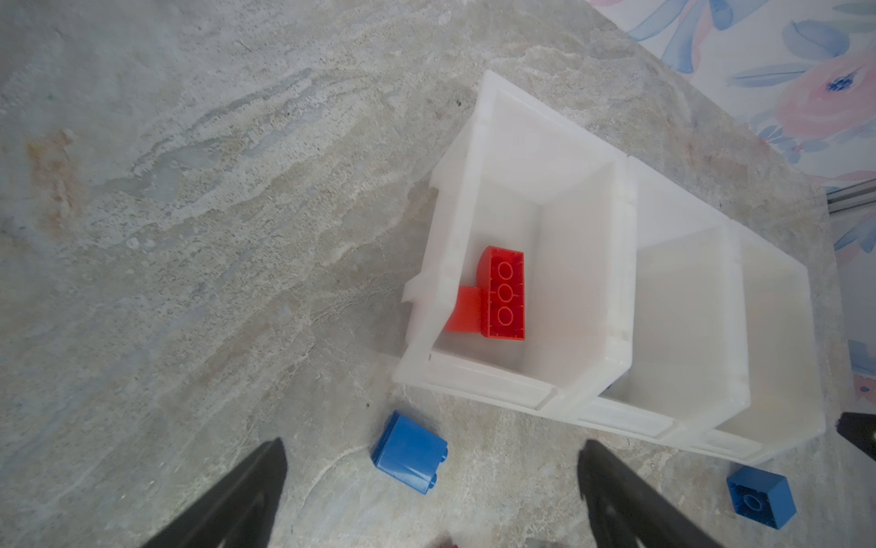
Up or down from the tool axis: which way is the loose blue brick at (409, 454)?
Go down.
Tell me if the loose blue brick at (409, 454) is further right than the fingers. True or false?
False.
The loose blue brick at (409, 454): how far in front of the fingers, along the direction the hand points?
Estimated 2.4 in.
